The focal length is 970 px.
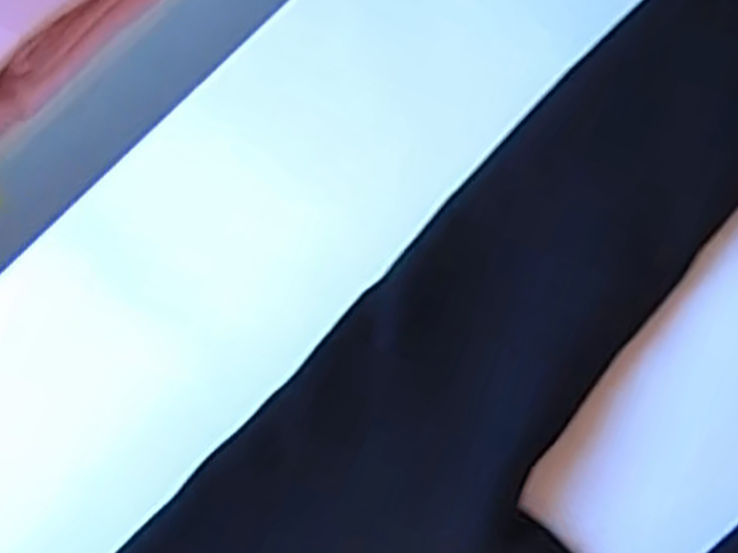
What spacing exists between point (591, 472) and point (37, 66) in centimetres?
41.0

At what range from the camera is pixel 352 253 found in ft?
2.018

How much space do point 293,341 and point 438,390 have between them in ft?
0.376

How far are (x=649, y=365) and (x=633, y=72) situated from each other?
0.543 feet

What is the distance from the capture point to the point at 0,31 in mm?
602

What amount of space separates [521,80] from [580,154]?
111mm

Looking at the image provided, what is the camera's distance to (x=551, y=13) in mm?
629

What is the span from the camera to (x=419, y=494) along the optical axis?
0.492m

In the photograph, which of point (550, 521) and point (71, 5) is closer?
point (550, 521)

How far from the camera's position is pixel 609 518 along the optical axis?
19.41 inches

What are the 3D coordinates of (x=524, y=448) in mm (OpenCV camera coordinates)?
(83, 90, 506)

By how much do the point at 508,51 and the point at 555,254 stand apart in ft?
0.549

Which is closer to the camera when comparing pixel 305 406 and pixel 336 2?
pixel 305 406

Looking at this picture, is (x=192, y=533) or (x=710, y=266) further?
(x=710, y=266)

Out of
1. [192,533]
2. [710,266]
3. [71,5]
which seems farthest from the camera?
[71,5]

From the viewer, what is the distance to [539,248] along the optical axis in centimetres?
53.5

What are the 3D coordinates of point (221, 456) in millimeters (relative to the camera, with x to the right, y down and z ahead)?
(-72, 89, 491)

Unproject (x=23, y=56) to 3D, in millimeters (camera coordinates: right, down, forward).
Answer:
(-206, -132, 609)

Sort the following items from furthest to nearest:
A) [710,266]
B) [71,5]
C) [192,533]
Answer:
[71,5] → [710,266] → [192,533]

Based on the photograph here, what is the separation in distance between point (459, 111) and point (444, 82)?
2.1 centimetres

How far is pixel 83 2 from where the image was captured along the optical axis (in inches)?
23.92

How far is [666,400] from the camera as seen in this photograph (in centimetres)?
51.5

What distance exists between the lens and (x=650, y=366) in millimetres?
521
